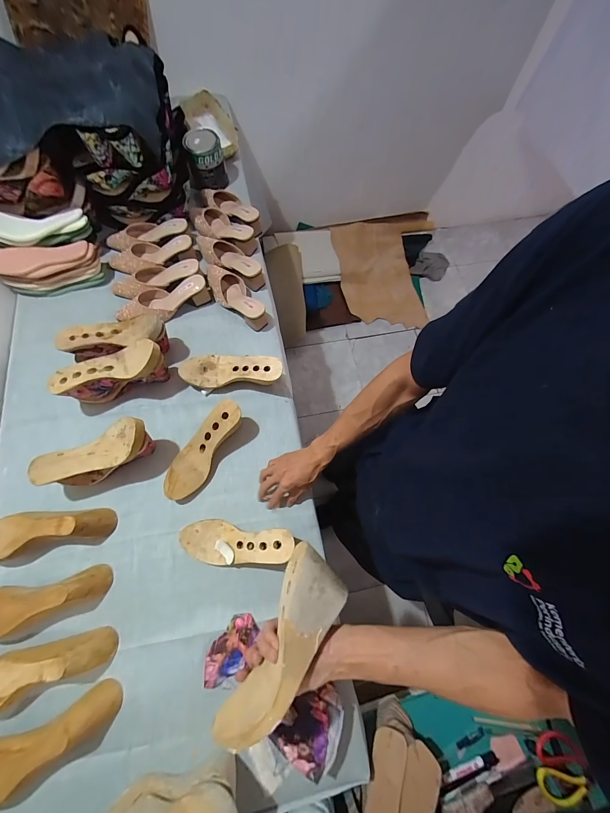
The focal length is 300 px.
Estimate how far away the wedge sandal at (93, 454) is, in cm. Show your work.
Edge pixels: (31, 483), (147, 431)
Real span ~ 26.4 cm
Apparent span = sqrt((147 - 31)**2 + (483 - 431)**2) = 127 px
Distance = focal length * real span / apparent span = 300 * 26.4 / 127 = 62.4 cm
